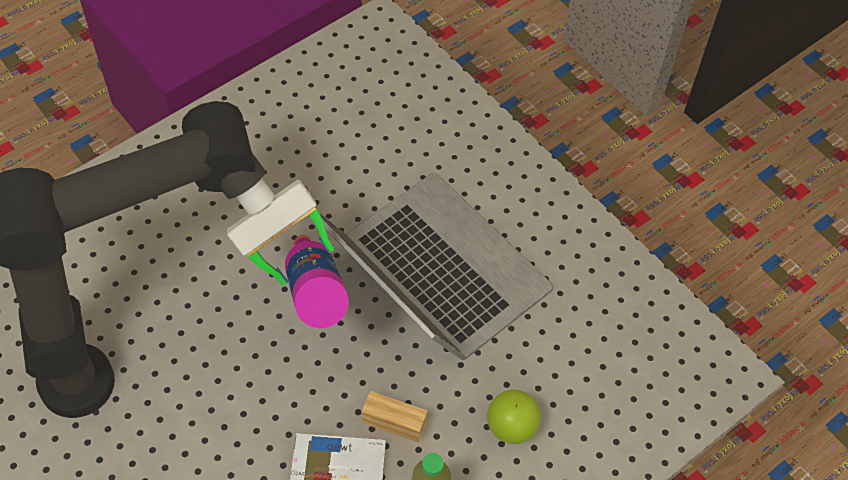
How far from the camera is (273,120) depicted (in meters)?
2.249

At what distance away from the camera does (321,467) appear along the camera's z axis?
1.882 m

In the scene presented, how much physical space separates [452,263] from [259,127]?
17.94 inches

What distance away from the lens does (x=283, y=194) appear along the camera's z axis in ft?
5.912

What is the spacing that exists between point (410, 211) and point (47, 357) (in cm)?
67.7

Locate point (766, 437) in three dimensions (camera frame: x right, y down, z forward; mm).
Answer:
(802, 462, 2858)

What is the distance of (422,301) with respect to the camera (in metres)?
2.044

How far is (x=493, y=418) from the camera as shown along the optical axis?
1887 millimetres

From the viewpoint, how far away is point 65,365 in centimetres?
180.0

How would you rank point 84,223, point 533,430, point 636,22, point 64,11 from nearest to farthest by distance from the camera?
point 84,223 → point 533,430 → point 636,22 → point 64,11

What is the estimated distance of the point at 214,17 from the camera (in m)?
2.900

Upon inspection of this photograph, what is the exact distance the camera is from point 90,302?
80.36 inches

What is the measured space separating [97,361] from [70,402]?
0.078 meters

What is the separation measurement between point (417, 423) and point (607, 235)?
0.504 m

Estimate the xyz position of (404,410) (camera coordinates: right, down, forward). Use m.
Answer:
(-0.030, 0.266, 1.907)

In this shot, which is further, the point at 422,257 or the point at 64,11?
the point at 64,11

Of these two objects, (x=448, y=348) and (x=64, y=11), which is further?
(x=64, y=11)
